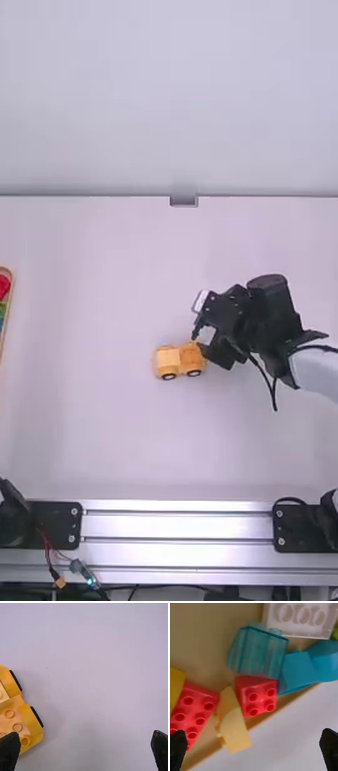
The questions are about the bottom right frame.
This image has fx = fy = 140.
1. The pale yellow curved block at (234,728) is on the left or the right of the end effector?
Left
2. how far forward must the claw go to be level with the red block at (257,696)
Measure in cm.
3.3 cm
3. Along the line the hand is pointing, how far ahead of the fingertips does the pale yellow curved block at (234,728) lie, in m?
0.017 m
